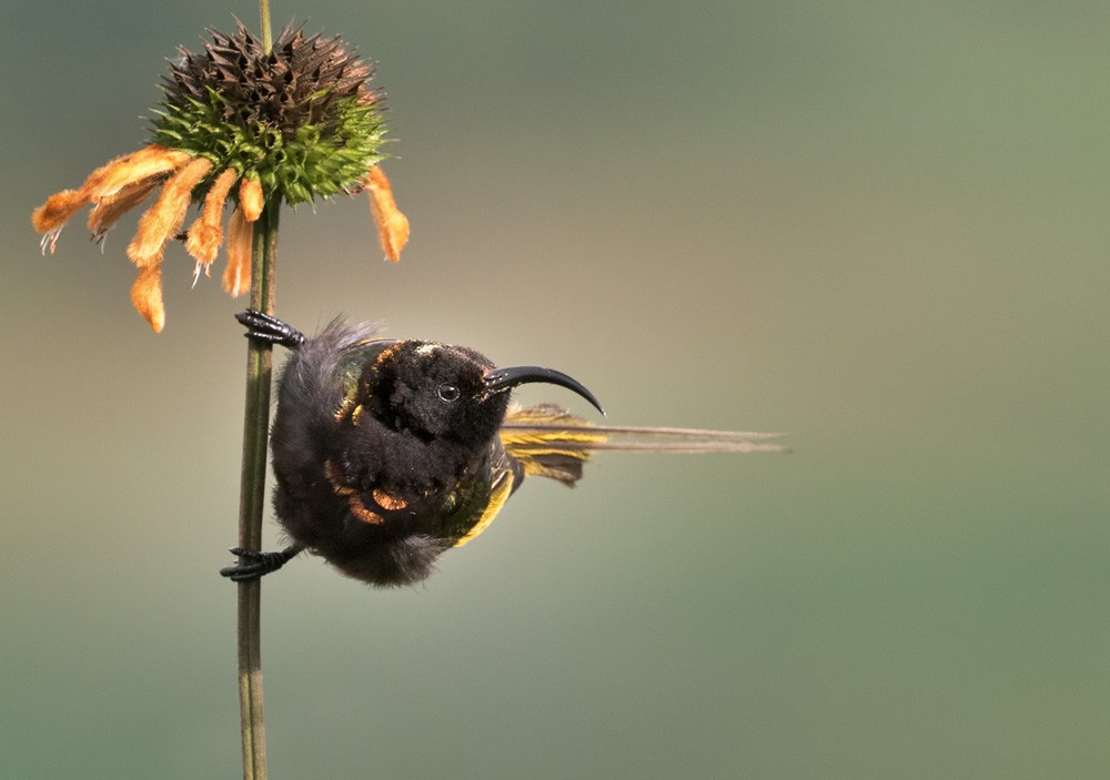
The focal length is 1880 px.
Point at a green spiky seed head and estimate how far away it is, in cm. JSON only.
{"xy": [275, 111], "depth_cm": 43.0}
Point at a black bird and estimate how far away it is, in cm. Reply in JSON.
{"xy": [415, 447], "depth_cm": 45.9}
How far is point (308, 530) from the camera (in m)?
0.464
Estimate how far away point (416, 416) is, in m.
0.458
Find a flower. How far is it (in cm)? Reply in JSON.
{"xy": [244, 147], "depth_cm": 42.8}
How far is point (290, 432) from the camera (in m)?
0.460
